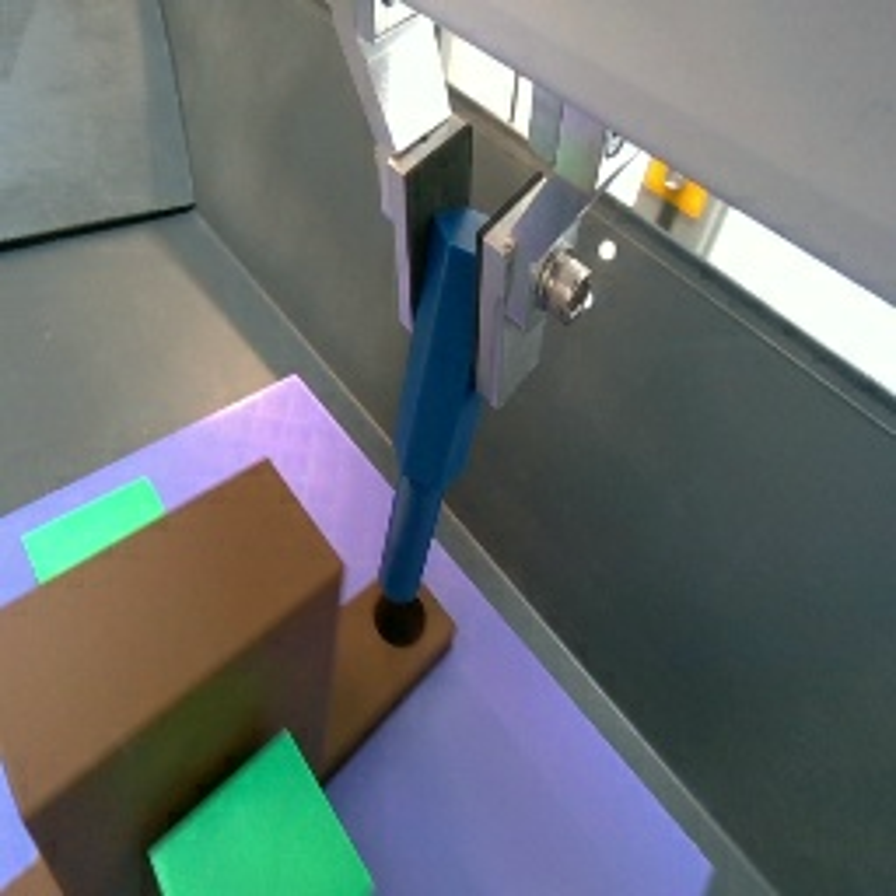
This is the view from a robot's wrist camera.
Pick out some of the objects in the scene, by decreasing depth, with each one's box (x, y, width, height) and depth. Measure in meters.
- brown block: [322, 584, 133, 193], 0.181 m
- purple board: [0, 378, 710, 518], 0.178 m
- green block: [21, 480, 143, 104], 0.135 m
- green block: [150, 732, 224, 164], 0.106 m
- brown block: [0, 462, 343, 434], 0.093 m

